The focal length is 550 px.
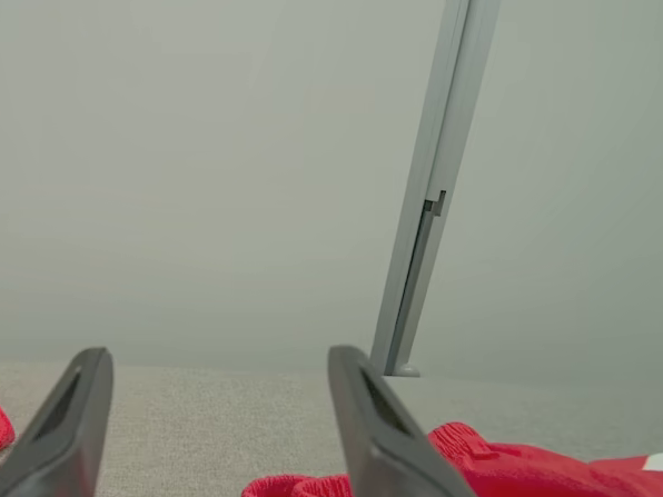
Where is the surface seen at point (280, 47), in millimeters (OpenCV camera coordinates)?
(-62, -234, 674)

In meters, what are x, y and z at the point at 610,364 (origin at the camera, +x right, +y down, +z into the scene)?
(0.435, 0.186, 0.925)

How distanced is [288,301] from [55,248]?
1.044 ft

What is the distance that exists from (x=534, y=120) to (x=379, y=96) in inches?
8.37

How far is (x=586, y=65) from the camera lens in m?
0.780

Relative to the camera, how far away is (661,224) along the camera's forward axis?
2.860 feet

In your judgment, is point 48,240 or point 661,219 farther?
point 661,219

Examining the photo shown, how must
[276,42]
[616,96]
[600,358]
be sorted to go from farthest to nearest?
[600,358] → [616,96] → [276,42]

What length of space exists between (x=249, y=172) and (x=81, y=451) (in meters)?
0.643

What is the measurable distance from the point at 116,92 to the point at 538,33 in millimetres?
519

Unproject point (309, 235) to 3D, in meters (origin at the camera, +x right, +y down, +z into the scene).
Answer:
(-0.030, -0.017, 0.743)

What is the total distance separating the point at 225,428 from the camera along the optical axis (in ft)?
1.203

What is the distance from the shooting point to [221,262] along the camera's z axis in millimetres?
719

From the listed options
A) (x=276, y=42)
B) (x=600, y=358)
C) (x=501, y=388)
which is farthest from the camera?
(x=600, y=358)

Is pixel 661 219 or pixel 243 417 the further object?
pixel 661 219

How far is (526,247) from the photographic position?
83.5 centimetres

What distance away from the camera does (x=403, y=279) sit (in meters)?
0.805

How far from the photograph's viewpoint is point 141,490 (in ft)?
0.936

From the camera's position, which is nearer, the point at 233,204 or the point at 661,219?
the point at 233,204

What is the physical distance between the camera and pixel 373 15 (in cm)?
69.5

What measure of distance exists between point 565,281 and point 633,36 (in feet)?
1.068

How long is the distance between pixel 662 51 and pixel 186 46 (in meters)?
0.601

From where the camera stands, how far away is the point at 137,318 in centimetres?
70.6
